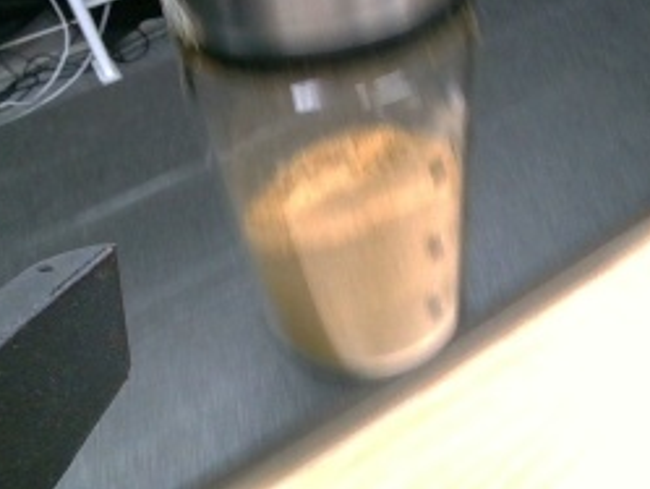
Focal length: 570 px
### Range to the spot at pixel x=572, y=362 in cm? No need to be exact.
36 centimeters

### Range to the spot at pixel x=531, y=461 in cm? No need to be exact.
32 centimeters

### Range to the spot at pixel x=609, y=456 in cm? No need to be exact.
32 centimeters

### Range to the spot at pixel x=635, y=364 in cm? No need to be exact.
35 centimeters

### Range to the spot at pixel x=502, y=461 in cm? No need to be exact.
33 centimeters

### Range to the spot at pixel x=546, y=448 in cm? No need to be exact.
33 centimeters

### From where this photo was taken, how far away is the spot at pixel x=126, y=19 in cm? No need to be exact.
179 centimeters

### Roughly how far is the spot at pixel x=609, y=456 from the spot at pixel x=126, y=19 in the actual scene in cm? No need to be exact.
188 centimeters

